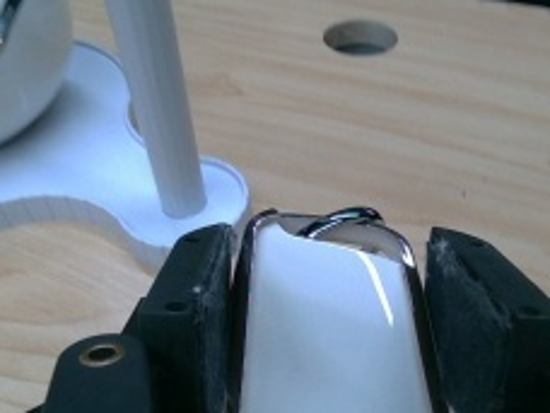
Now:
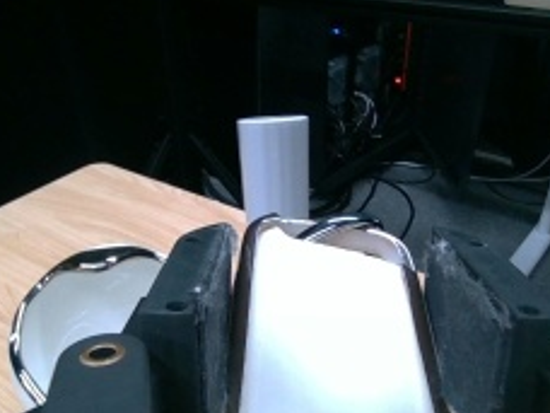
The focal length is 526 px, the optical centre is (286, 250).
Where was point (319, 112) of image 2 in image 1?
out of view
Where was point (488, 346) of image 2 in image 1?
on the gripper
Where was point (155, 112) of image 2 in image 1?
out of view
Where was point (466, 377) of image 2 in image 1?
on the gripper
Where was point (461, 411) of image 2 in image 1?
on the gripper
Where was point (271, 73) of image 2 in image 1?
out of view
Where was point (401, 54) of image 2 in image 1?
out of view
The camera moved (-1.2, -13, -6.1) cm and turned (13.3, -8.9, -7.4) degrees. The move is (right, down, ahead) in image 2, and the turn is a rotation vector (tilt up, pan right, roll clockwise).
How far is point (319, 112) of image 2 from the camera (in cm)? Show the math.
Same point in image 1: out of view, so can't triangulate
Depth: about 160.4 cm
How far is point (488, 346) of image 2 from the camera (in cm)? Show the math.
Same point in image 1: it moves with the camera, so can't triangulate
Depth: about 7.5 cm
